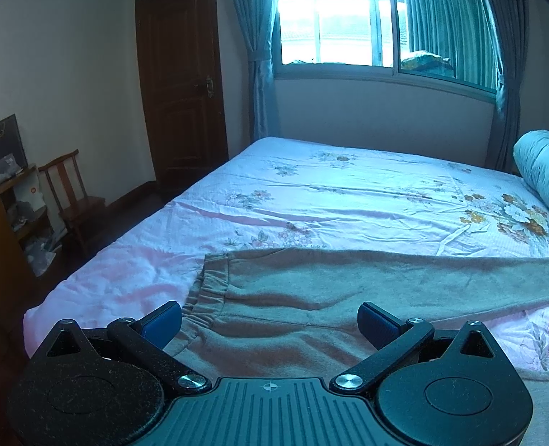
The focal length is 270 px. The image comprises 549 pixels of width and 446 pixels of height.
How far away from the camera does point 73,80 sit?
1396mm

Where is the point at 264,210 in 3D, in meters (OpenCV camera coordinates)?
(-0.026, -0.035, 0.742)

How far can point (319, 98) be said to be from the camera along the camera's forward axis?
1669 millimetres

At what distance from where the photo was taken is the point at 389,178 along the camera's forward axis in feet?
3.084

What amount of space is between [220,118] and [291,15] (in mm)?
1016

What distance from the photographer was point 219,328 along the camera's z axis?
38.3 centimetres

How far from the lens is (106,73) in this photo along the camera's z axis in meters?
1.662

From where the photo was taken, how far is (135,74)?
1.955 m

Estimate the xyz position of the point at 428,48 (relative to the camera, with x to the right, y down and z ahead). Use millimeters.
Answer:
(1296, -1498, 1624)

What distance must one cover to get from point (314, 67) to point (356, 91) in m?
0.334

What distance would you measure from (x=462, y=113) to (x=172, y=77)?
2.250 meters

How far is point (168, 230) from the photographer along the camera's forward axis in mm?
661

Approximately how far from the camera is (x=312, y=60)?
5.686 ft

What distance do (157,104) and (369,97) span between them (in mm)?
1760

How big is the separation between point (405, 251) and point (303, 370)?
0.369 meters

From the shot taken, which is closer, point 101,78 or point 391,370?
point 391,370

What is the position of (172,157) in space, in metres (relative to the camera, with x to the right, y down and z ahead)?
(-0.928, -0.611, 2.285)

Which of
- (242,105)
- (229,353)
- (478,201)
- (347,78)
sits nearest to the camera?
(229,353)

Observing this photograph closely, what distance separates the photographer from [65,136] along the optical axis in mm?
1482

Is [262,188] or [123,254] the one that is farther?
[262,188]

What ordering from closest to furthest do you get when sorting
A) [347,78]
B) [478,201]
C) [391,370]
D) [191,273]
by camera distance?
[391,370]
[191,273]
[478,201]
[347,78]

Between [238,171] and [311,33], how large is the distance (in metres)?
1.426
